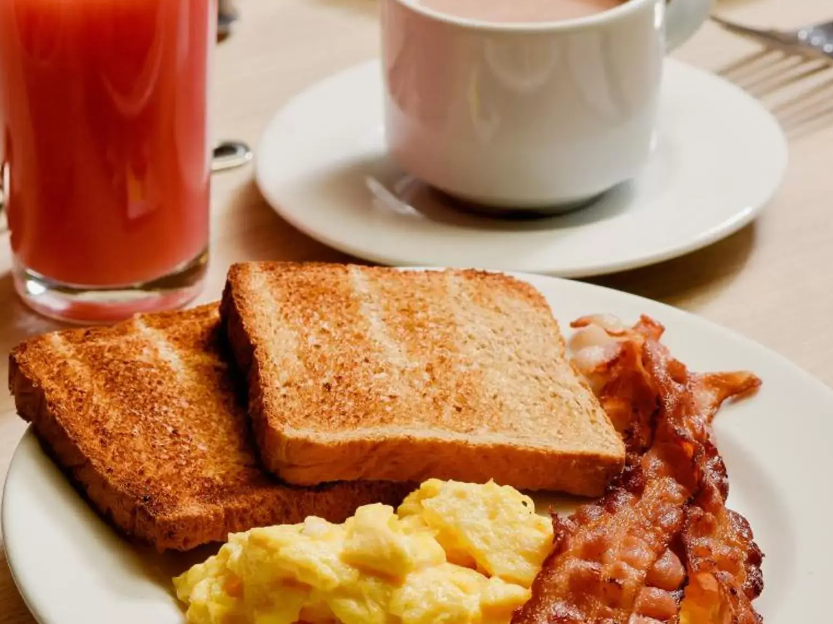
[request] The scrambled egg at x=378, y=592 or the glass of pink juice at x=100, y=58, farther from camera?
A. the scrambled egg
B. the glass of pink juice
[reply] B
[request] Quick check: how far is the scrambled egg at x=378, y=592 from the glass of pink juice at x=100, y=58?
A. 0.219 meters
B. 0.463 meters
[reply] A
[request] How far is the white saucer at x=580, y=242 to the toast slice at x=414, y=378?
A. 0.172 meters
B. 0.247 meters
C. 0.083 meters
D. 0.120 meters
[reply] D
[request] Given the breakfast plate with bacon and eggs at x=430, y=539 and the white saucer, return the one closer to the camera.
A. the breakfast plate with bacon and eggs
B. the white saucer
[reply] A
[request] Report the point-to-point distance between the breakfast plate with bacon and eggs at x=430, y=539 and the spot at pixel x=130, y=264.
A. 0.043 meters
B. 0.193 meters
C. 0.091 meters
[reply] B
[request] From this vantage point, how far off is the toast slice at x=414, y=378?
A. 0.512 meters
B. 0.740 meters
[reply] B
[request] 1 meter: is the spot at pixel x=118, y=93 farther than that from the camera?
A. No
B. Yes
[reply] A
